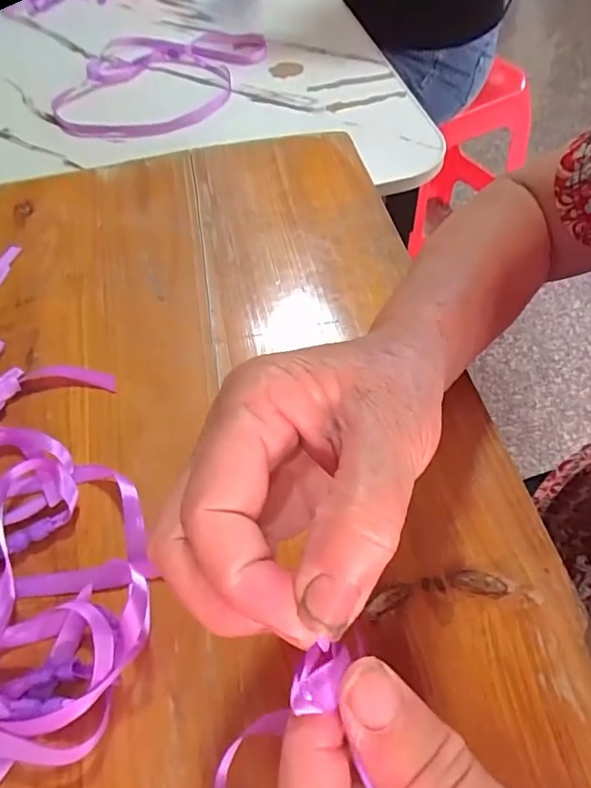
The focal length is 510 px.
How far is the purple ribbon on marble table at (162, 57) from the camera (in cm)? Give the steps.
Endpoints: (53, 121), (264, 38)
Actual size ≈ 28.0 cm
Size in pixels = sqrt((264 - 53)^2 + (121 - 38)^2) = 227 px
Depth = focal length * actual size / size in pixels = 510 * 28.0 / 227 = 62.9 cm
